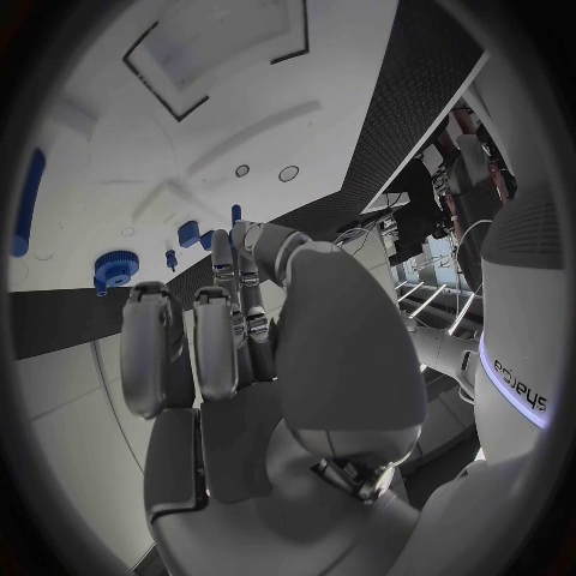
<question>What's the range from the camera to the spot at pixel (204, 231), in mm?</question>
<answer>The camera is 183 mm from the spot at pixel (204, 231).</answer>
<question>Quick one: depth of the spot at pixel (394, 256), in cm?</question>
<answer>The spot at pixel (394, 256) sits about 238.4 cm away.</answer>
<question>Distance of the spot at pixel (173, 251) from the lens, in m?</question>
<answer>Its depth is about 0.179 m.</answer>
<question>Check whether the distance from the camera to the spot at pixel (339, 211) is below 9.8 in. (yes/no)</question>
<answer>no</answer>
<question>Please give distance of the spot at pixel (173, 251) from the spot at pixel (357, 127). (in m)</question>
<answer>About 0.240 m, straight-line.</answer>
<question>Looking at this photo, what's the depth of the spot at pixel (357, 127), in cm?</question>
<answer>Around 11.9 cm.</answer>
